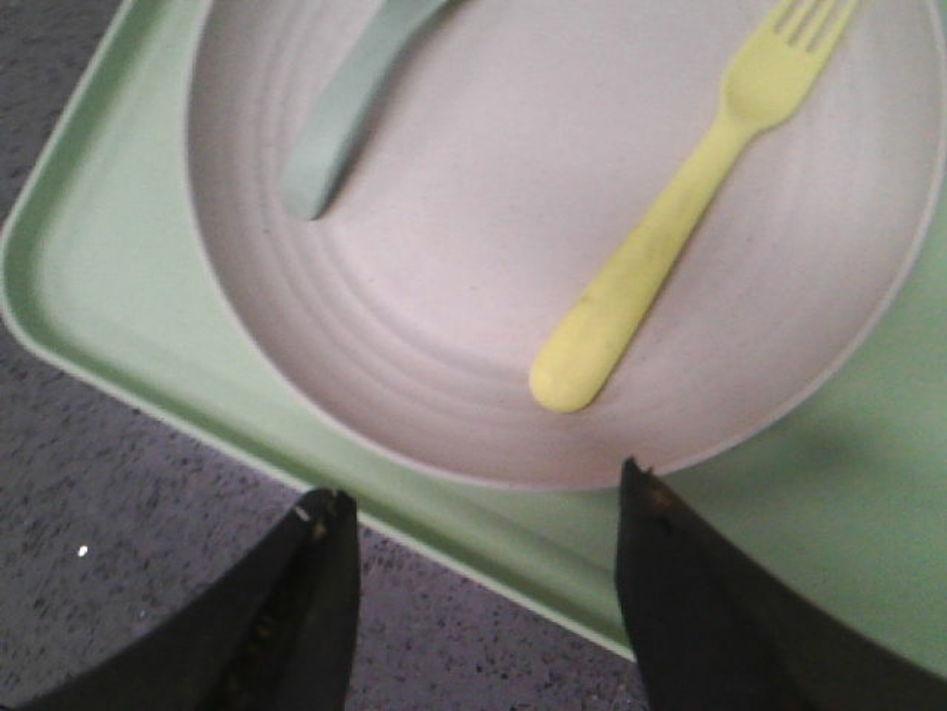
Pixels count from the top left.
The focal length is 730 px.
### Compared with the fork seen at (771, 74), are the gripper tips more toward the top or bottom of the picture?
bottom

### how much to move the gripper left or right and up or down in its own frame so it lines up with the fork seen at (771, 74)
right by 93 mm, up by 67 mm

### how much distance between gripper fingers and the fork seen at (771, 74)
191 mm

